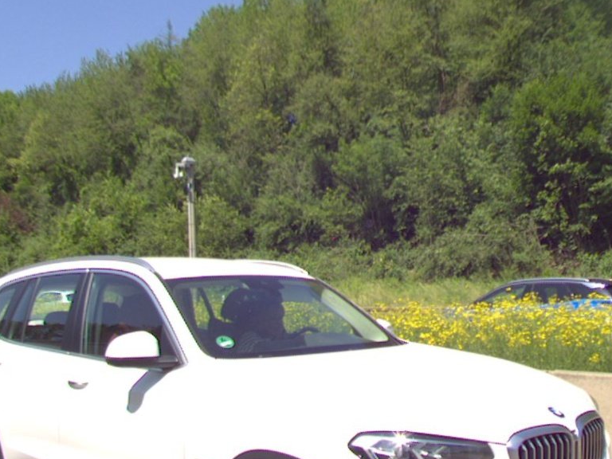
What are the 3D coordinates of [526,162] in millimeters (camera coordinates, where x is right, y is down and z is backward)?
(10169, -2974, -36457)

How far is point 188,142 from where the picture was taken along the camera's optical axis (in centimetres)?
6230

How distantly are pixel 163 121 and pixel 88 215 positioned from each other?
960 centimetres

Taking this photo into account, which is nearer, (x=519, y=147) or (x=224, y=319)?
(x=224, y=319)

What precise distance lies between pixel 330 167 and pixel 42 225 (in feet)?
119

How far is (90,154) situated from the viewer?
74.7 meters

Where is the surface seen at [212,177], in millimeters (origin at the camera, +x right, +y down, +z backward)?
(-6701, -3604, -58150)

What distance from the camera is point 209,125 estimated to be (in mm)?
70320

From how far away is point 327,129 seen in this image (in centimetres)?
4722

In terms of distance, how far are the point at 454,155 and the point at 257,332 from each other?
3624cm

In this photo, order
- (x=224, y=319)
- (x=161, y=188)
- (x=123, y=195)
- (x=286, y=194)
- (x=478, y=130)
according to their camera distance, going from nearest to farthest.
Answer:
(x=224, y=319), (x=478, y=130), (x=286, y=194), (x=161, y=188), (x=123, y=195)

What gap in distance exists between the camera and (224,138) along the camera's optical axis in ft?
223

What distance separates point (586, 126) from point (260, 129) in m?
30.3

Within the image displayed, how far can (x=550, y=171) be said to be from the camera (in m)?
34.7

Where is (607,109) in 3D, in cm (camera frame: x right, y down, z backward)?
(1347, -517, -3519)

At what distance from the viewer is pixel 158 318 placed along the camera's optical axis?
6.08 m

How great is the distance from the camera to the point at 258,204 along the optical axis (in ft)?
175

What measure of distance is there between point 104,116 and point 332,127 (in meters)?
35.4

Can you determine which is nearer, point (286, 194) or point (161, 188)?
point (286, 194)

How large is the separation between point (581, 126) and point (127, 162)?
178 feet

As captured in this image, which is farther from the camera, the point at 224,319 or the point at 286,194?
the point at 286,194

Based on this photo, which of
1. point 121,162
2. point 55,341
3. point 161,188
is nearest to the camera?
point 55,341

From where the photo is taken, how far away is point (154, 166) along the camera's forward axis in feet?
208
